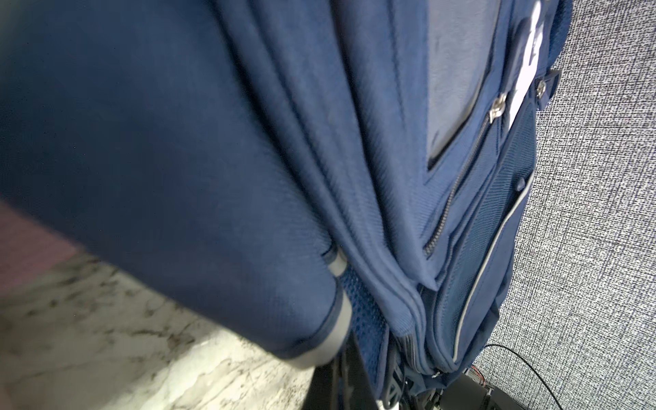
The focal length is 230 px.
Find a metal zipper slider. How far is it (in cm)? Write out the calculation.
Position in the image: (497, 108)
Opposite edges: (491, 123), (504, 93)
Apparent size = √((504 − 491)² + (123 − 93)²) = 33 px
True size ≈ 1.7 cm
Depth = focal length × true size / apparent size = 230 × 1.7 / 33 = 11.8 cm
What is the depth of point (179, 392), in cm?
8.5
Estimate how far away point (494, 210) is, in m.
0.15
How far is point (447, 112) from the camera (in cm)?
8.9
